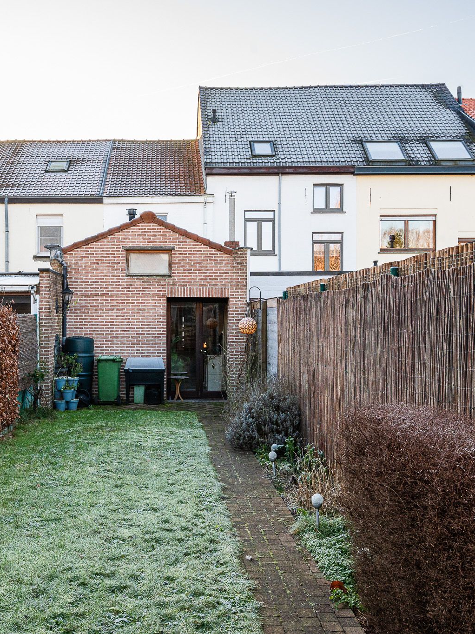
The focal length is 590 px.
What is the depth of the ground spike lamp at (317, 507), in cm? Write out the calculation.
Edges: (311, 495), (318, 529)
Physical size ≈ 27.3 cm
Size in pixels = sqrt((318 - 311)^2 + (529 - 495)^2) = 35 px
Distance from the camera = focal length * physical size / size in pixels = 590 * 27.3 / 35 = 460.2 cm
